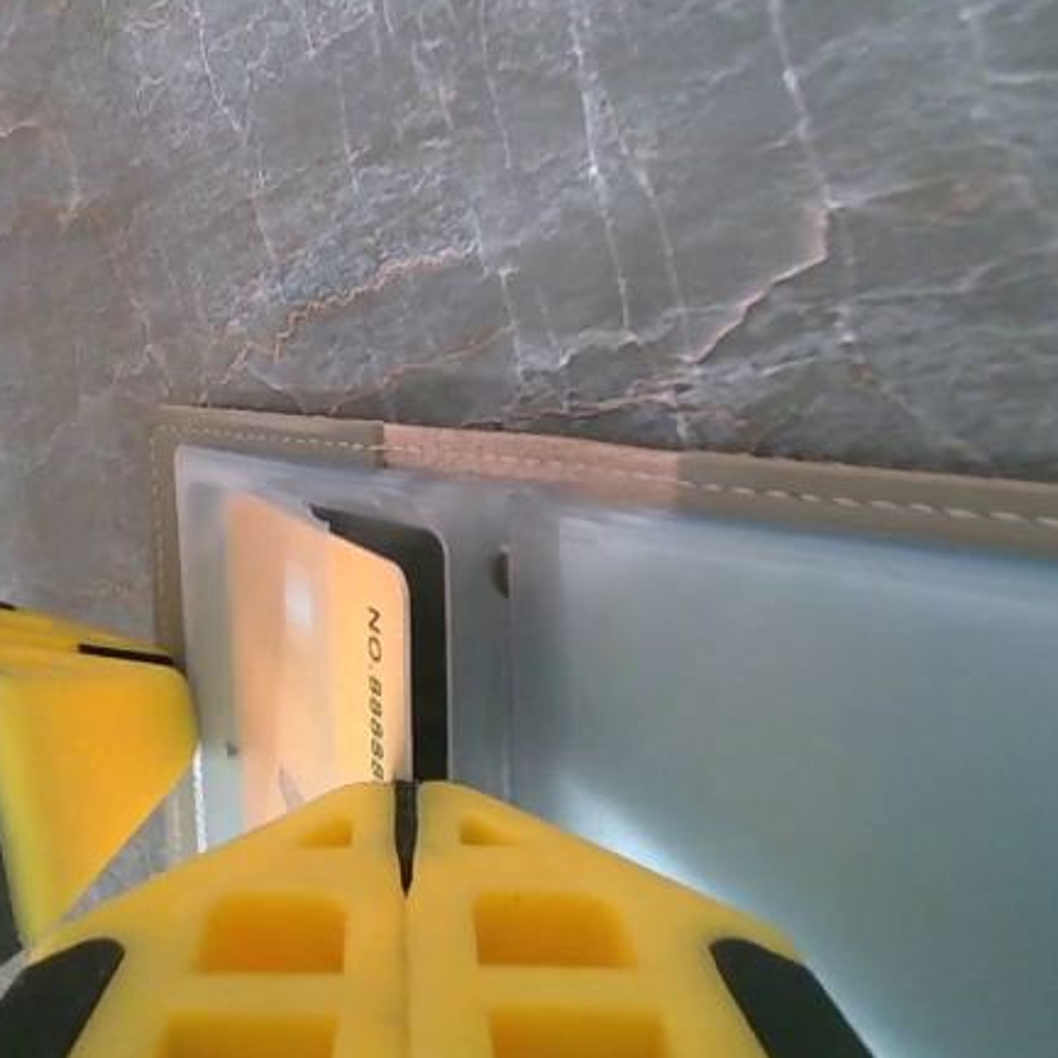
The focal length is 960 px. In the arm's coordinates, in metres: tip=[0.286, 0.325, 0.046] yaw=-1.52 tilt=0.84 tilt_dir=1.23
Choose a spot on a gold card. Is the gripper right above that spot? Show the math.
Gold card: at (318, 604)
Going straight down, the gripper lands at: (577, 750)
Error right in the picture ≈ -0.033 m
Error up in the picture ≈ 0.013 m
Picture right, in the arm's axes = (cos(yaw), sin(yaw)) = (cos(-1.52), sin(-1.52)) = (0.051, -0.999)
Picture up, in the arm's axes = (-sin(yaw), cos(yaw)) = (0.999, 0.051)
Move = error right * picture right + error up * picture up = -0.033 * (0.051, -0.999) + 0.013 * (0.999, 0.051) = (0.011, 0.034) m
New position = tip + move = (0.286, 0.325) + (0.011, 0.034) = (0.297, 0.359) m
Distance to move = sqrt(0.011^2 + 0.034^2) = 0.036 m
Lined up (within 0.02 m)? 0.036 >= 0.02, so no
